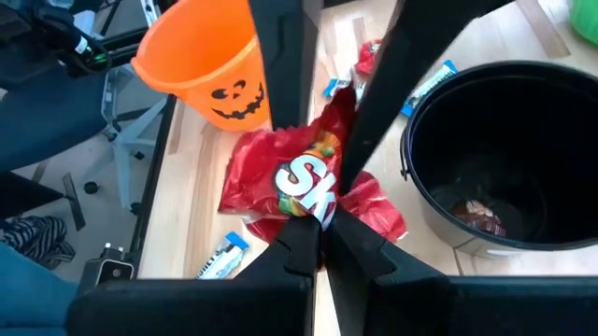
Ranking the surface at (x=363, y=279) and the surface at (x=64, y=133) by depth, the farther comes out as the surface at (x=64, y=133).
Relative to the camera, the surface at (x=172, y=195) sits at a depth of 16.4 inches.
For the surface at (x=377, y=82) versus the surface at (x=35, y=195), the deeper object is the surface at (x=35, y=195).
The camera is separated from the surface at (x=391, y=266) by 2.4 inches.
A string stretched from the surface at (x=172, y=195) to the surface at (x=64, y=133) would measure 39.2 inches.
From where the picture was taken, the surface at (x=267, y=56) is about 3.4 inches away.
